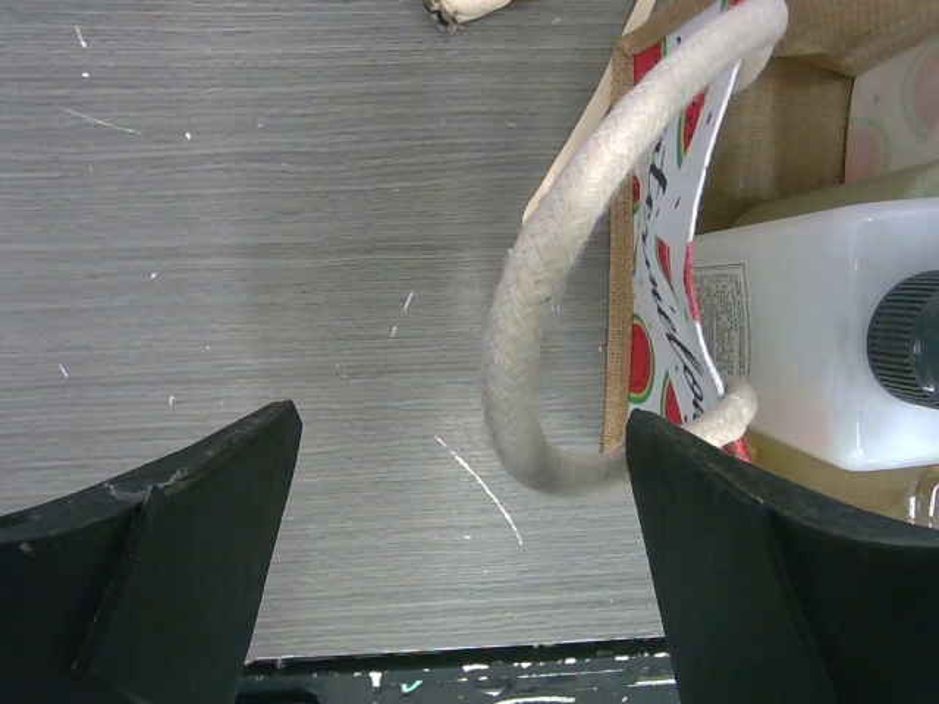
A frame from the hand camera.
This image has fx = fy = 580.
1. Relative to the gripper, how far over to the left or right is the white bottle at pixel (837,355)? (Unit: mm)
right: 102
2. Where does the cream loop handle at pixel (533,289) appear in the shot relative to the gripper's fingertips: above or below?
above
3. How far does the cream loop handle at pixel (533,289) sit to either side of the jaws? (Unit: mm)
right: 13
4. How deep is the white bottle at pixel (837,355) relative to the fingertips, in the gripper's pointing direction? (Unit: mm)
16
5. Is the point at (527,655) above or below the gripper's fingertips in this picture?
below
